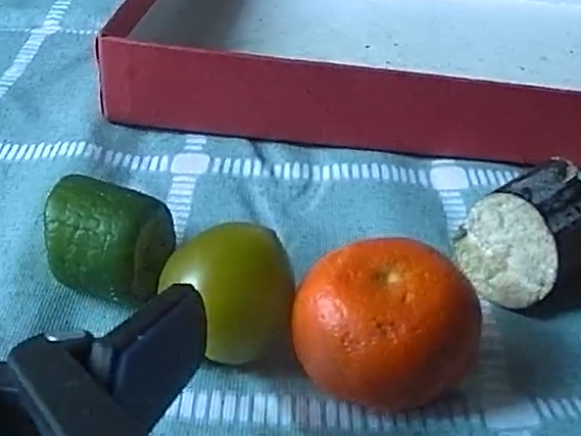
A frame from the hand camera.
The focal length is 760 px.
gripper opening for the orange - 4.3 cm
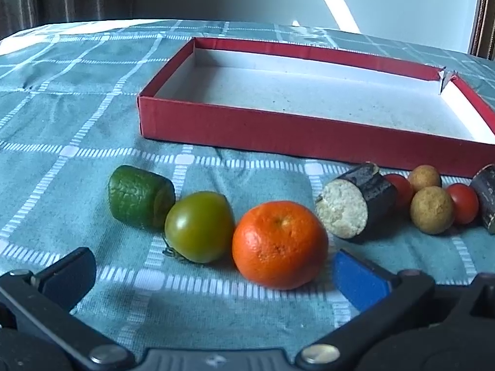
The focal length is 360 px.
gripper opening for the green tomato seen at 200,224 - 3.2 cm
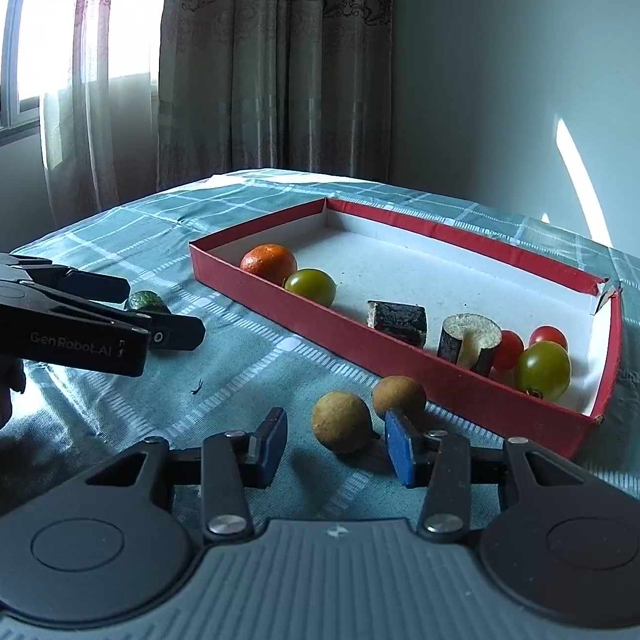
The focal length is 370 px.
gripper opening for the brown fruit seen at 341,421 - 2.6 cm
